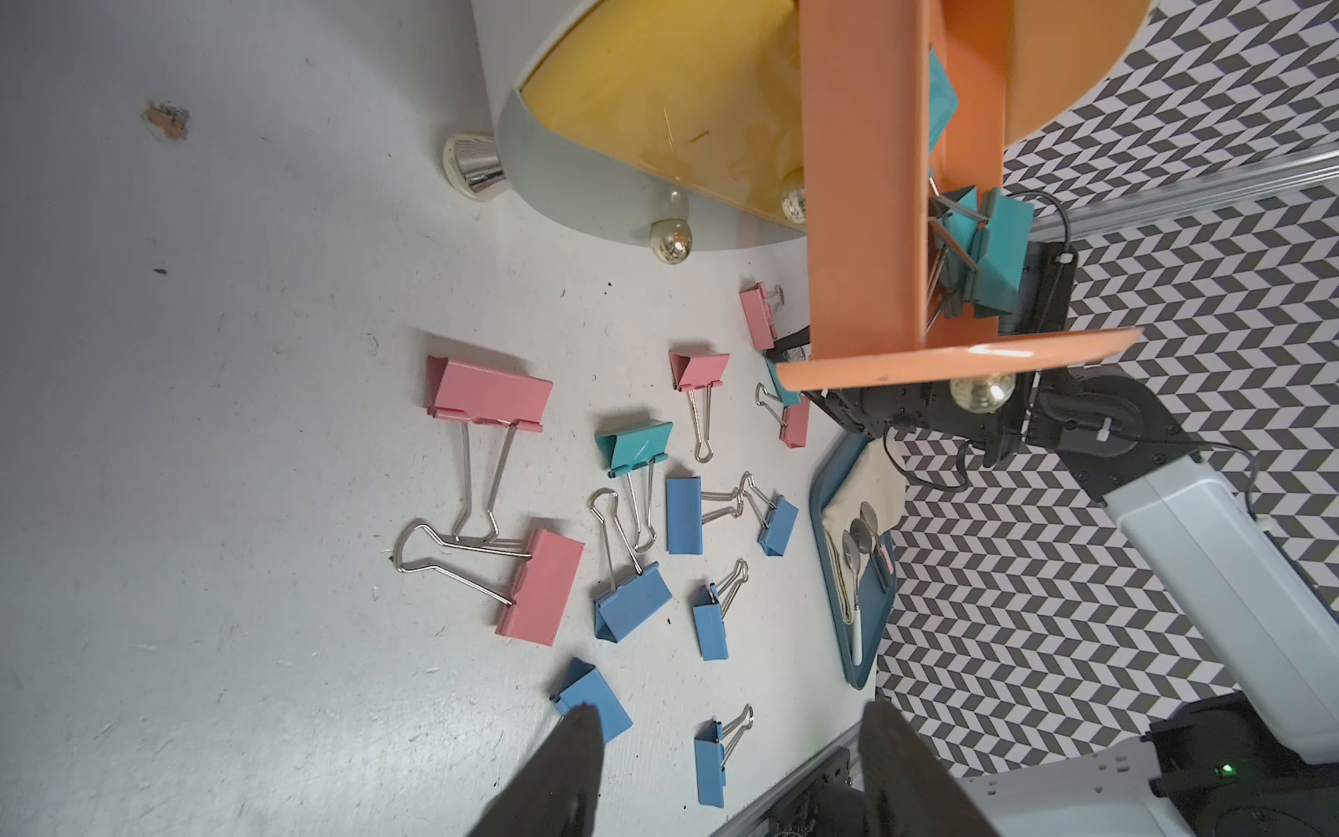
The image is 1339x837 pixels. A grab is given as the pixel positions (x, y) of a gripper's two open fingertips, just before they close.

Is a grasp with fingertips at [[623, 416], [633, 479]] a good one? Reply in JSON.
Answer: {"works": true}

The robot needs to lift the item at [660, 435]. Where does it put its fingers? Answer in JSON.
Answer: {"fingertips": [[628, 409], [636, 483]]}

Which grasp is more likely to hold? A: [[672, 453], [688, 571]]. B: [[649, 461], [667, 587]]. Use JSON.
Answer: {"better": "A", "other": "misses"}

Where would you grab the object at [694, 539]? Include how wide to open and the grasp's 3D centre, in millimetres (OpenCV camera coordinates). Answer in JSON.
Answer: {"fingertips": [[680, 467], [683, 559]], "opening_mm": 66, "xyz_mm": [-16, 50, 353]}

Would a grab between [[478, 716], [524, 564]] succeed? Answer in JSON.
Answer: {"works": false, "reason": "finger_hits_object"}

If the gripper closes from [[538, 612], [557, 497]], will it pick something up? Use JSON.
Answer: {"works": false, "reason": "finger_hits_object"}

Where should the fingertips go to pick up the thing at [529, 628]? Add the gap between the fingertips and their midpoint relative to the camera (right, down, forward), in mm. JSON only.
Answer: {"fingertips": [[465, 654], [519, 506]], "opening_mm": 68, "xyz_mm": [-105, 63, 233]}

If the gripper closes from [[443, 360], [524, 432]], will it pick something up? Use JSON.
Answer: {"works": false, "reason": "too_narrow"}

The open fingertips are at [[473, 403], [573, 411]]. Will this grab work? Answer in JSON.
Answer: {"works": false, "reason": "finger_hits_object"}

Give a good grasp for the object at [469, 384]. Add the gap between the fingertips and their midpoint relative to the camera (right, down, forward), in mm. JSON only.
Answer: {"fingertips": [[482, 448], [493, 349]], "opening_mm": 47, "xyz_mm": [-107, -20, 231]}

